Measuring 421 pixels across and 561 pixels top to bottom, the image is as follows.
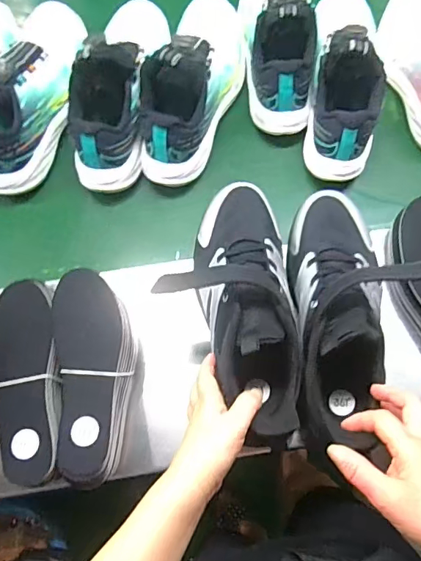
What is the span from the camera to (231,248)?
0.489m

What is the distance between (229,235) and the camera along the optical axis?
20.00 inches

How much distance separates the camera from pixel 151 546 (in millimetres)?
329

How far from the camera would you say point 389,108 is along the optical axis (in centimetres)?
63.3

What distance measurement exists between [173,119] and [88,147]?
104 mm

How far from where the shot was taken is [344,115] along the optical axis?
520 mm

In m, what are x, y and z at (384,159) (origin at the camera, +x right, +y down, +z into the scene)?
(0.233, -0.161, 0.621)

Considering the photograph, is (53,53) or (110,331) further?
(53,53)

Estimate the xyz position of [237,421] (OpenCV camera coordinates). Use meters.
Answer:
(0.023, 0.119, 0.379)

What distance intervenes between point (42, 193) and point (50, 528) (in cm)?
45.9

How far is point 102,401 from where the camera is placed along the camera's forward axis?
1.548 ft

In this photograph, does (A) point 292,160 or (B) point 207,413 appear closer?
(B) point 207,413

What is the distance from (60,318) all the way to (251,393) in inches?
9.12

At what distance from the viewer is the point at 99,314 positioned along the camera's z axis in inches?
19.61

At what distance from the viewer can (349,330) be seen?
1.292 ft

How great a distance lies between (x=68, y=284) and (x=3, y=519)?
0.382m

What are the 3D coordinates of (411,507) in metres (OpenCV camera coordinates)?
(0.143, 0.162, 0.309)

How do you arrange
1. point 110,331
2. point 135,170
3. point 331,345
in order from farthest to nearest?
1. point 135,170
2. point 110,331
3. point 331,345

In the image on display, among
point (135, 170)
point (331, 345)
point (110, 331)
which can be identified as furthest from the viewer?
point (135, 170)

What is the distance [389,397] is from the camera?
1.263 feet

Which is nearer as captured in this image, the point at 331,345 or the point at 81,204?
the point at 331,345

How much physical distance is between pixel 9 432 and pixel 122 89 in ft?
1.319

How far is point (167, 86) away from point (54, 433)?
1.365 ft
